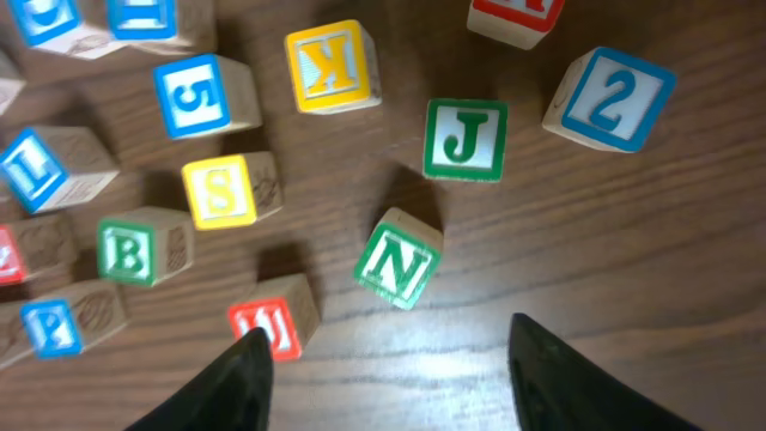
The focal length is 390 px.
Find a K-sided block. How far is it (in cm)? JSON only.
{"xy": [397, 263], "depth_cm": 16.2}
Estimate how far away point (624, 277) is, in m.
0.18
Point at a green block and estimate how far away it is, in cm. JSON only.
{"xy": [467, 125], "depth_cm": 14.6}
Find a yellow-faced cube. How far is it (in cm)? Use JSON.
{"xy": [230, 181], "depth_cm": 16.7}
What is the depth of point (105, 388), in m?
0.24
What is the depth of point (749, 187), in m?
0.16
